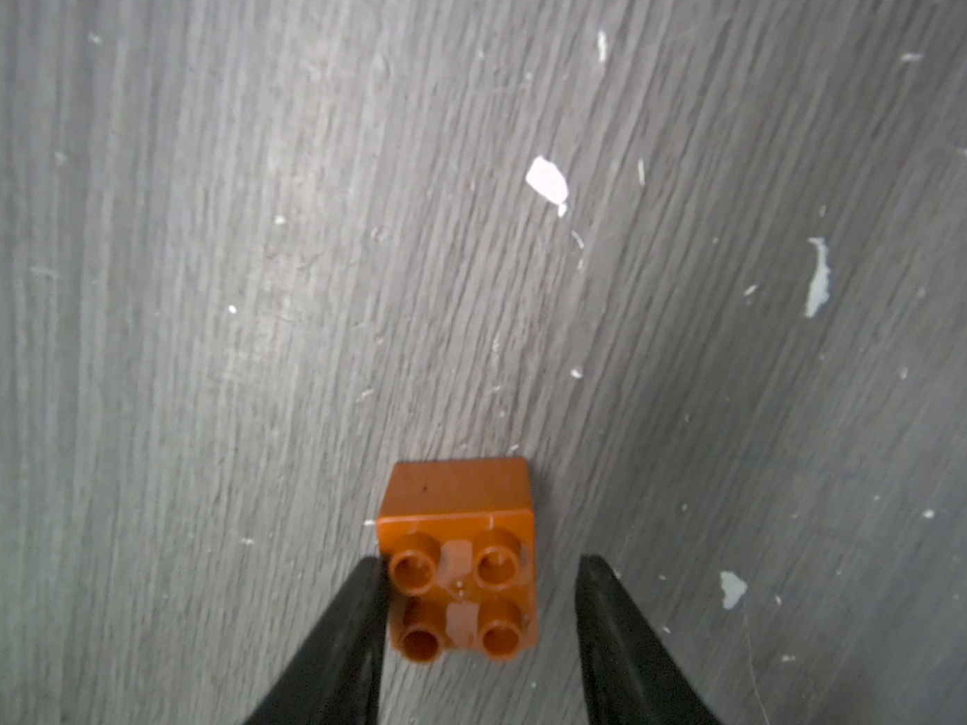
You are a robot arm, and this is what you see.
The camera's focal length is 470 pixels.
Please report the left/right offset of the square orange studded plastic brick at (455, 506) from the gripper. I need it in cm. Return JSON. Use signs: + is right. -> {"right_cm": -0.9}
Camera-to-square orange studded plastic brick at (455, 506) range? I need it in cm. Return JSON. -> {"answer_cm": 9.2}
Gripper-frame vertical error to the square orange studded plastic brick at (455, 506)? I need it in cm. Return JSON. Use signs: + is down. -> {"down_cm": -1.5}
